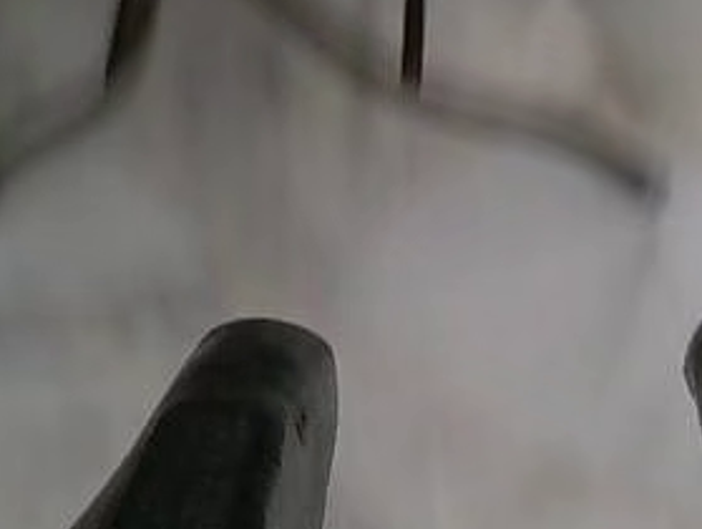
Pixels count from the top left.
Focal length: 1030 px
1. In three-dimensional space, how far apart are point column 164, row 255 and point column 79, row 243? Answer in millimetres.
about 81 millimetres
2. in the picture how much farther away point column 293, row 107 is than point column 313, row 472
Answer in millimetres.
about 856 millimetres
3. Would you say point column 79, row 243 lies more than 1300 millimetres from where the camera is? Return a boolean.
false
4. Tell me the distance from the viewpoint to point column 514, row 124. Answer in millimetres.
about 889 millimetres
